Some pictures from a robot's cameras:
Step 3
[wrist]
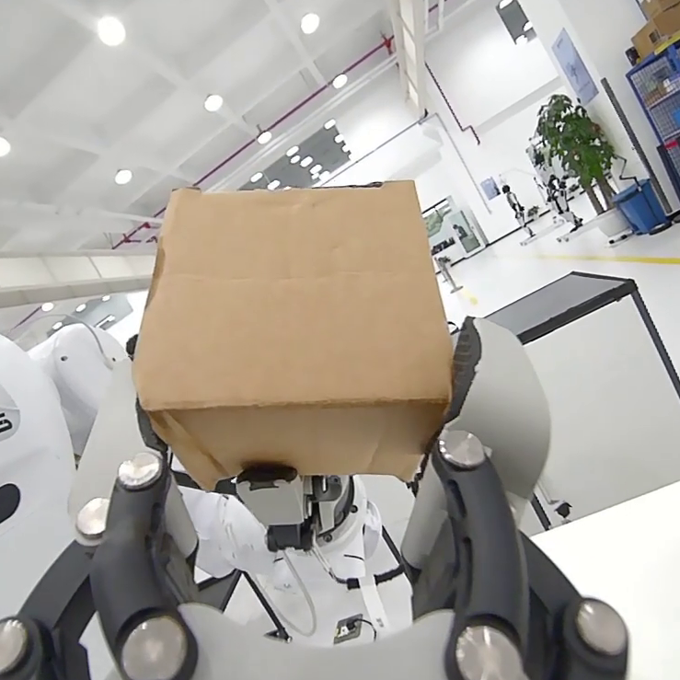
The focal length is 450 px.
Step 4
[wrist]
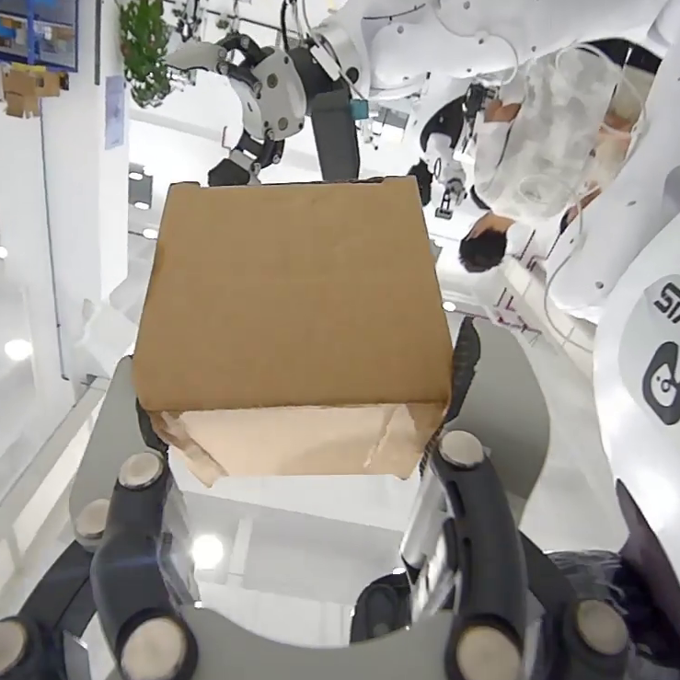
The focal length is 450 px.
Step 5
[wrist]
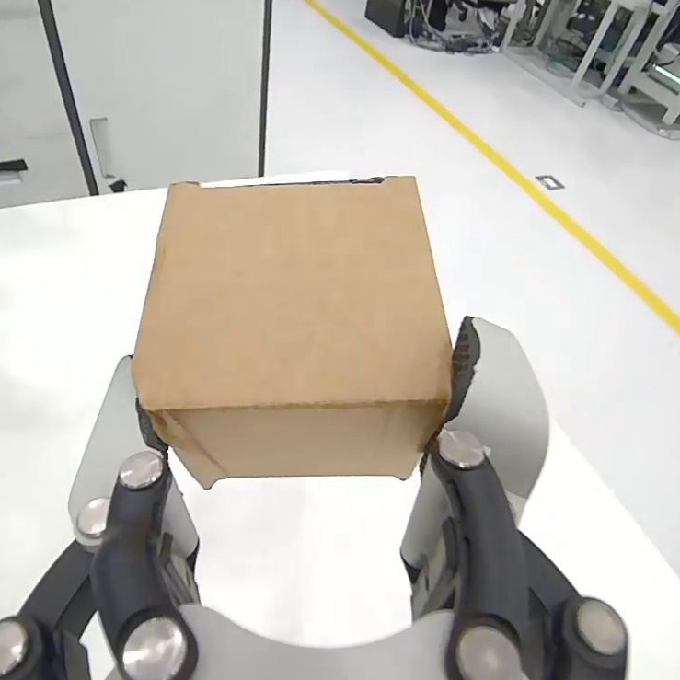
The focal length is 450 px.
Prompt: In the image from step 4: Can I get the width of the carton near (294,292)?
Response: 7.3cm

